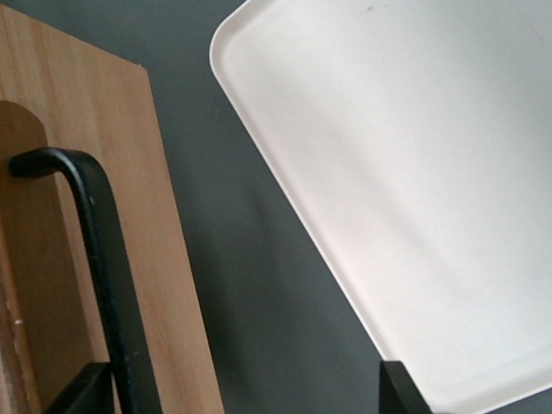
Length of the straight line joining the spot at (505, 394) and the handle at (108, 284) in inches?
13.0

Give an estimate of the distance between the spot at (387, 308) and the spot at (490, 124). In inches, please.
6.4

From the camera, how far is the handle at (108, 284) in inches?
5.4

What's the z-distance of the spot at (129, 412) from the camera in inches?
5.2

If I'm looking through this camera, how far away is the spot at (204, 135) in inches?
16.5

Based on this photo, what's the distance between the spot at (129, 412) and the spot at (446, 20) in inches?
13.4

Please tell me the depth of the spot at (490, 124) as seen from the camera. In inches, please.
13.3

